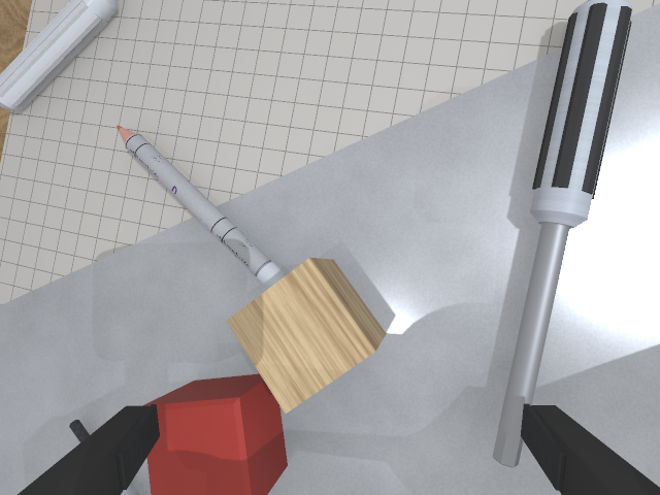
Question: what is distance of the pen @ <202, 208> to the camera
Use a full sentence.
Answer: Relative to the camera, the pen @ <202, 208> sits at a depth of 15.7 centimeters.

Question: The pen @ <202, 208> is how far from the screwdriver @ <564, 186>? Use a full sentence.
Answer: The screwdriver @ <564, 186> and the pen @ <202, 208> are 12.1 centimeters apart.

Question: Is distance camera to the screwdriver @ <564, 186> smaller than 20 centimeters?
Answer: yes

